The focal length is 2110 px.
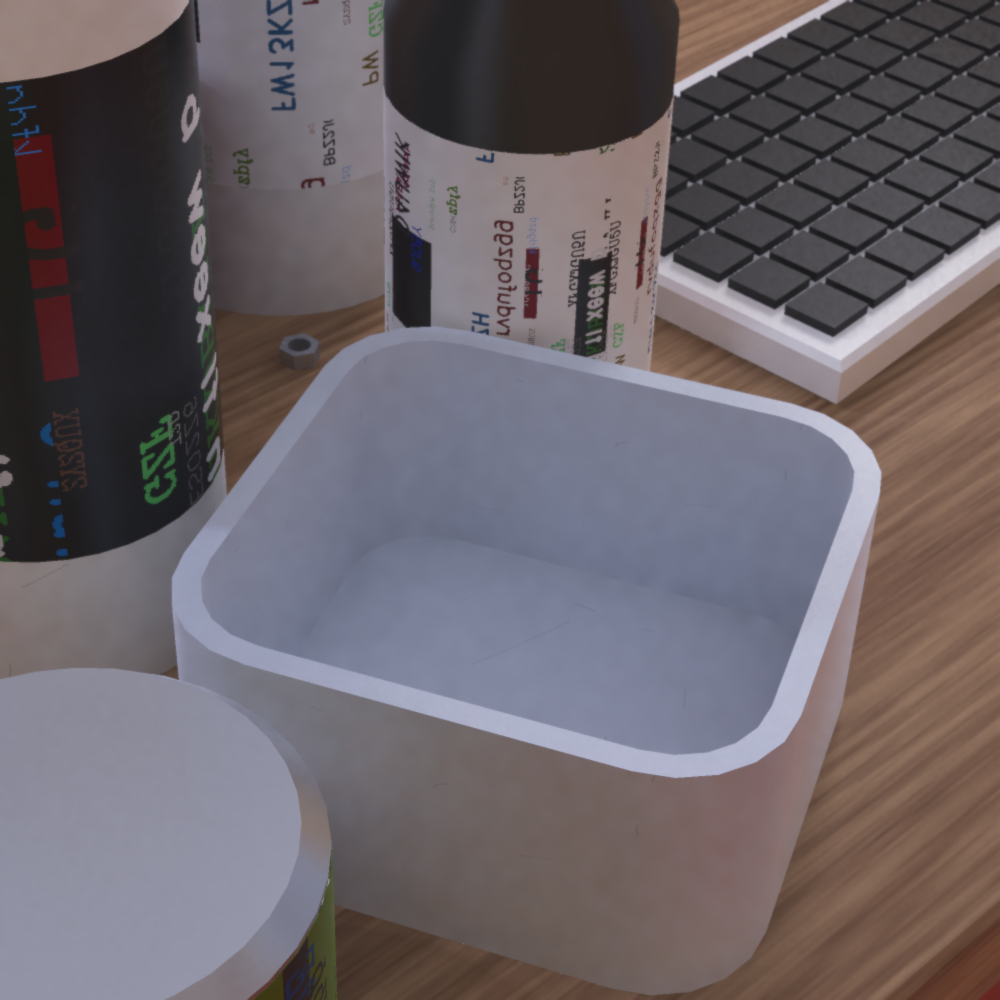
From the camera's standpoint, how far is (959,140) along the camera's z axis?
64.4cm

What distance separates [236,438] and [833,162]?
0.205m

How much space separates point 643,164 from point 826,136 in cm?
19.4

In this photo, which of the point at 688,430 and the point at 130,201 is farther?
the point at 688,430

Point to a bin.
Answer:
(555, 612)

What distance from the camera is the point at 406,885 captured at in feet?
1.346

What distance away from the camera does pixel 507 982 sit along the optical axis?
1.338 feet

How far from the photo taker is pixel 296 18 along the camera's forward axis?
0.531 meters

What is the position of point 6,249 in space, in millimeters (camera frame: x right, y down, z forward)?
(-92, -47, 393)

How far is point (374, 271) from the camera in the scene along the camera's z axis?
1.931 feet

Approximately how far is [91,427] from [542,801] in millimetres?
120

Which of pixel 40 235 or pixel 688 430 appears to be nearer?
pixel 40 235

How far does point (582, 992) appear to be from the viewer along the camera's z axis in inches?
16.00

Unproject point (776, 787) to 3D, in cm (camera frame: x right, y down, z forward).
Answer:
(5.0, 5.2, 38.4)

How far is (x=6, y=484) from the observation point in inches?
16.81

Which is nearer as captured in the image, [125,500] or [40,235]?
[40,235]

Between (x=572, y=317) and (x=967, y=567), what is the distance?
0.117m

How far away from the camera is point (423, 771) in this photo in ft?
1.277
